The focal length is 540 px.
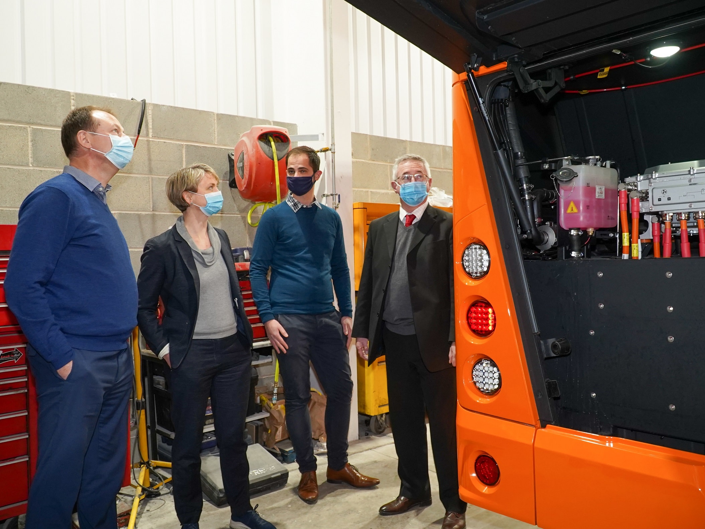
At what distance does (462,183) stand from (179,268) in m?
1.49

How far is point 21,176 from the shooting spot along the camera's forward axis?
3.47 metres

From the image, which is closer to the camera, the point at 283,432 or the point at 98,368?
the point at 98,368

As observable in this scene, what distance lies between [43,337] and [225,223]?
2.47m

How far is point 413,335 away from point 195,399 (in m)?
1.16

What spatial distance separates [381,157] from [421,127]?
842mm

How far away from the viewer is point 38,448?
7.52ft

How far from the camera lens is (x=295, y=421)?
329 centimetres

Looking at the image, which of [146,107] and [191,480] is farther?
[146,107]

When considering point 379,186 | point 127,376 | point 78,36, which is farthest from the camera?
point 379,186

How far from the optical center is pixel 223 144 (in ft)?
14.4

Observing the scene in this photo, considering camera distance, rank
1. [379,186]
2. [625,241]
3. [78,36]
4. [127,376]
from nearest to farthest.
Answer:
[625,241] < [127,376] < [78,36] < [379,186]

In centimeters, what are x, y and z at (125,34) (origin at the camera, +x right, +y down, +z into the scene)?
(-169, -171, 400)

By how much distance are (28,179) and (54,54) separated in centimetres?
91

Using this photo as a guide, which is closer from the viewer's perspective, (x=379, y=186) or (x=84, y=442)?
(x=84, y=442)

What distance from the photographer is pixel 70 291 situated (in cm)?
213

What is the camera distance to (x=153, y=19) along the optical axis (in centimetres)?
414

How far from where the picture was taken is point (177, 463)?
2.66 meters

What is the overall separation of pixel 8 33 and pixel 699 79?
155 inches

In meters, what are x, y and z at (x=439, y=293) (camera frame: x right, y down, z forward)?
(0.45, 0.15, 2.81)

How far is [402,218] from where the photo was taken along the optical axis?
305 cm

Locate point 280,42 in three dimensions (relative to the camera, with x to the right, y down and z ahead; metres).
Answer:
(-0.64, -1.97, 4.78)

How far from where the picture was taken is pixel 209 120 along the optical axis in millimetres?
4304
